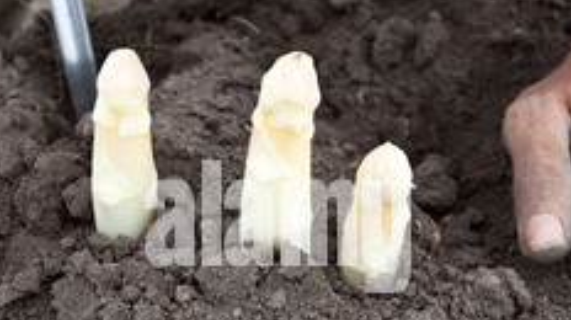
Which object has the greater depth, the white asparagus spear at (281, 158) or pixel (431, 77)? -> It's pixel (431, 77).
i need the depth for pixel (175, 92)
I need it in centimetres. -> About 49.5 cm from the camera.
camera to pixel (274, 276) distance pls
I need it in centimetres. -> Roughly 42.2 cm from the viewpoint.
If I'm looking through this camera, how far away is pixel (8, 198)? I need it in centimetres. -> Roughly 45.9 cm.
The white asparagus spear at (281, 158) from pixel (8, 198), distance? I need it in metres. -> My estimate is 0.125 m.
